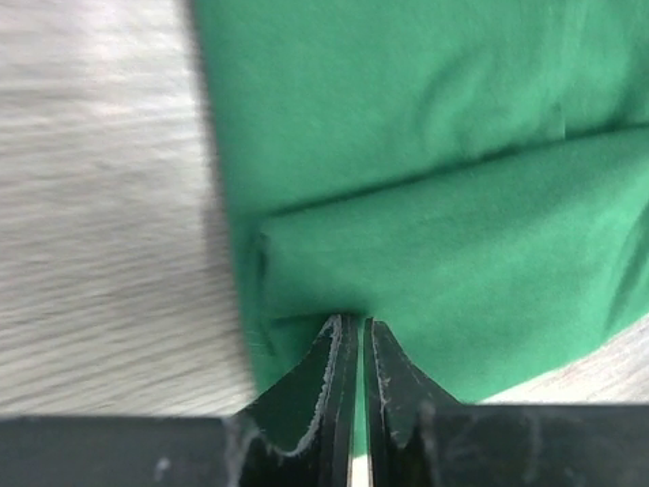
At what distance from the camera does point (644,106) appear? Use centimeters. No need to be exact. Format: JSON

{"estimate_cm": 20}

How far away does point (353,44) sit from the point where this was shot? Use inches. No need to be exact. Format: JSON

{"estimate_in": 5}

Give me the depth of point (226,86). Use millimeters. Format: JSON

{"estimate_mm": 127}

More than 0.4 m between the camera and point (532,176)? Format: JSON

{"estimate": false}

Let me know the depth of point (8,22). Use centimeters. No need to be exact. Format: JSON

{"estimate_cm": 11}

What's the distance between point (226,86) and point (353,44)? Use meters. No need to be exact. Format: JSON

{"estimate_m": 0.03}

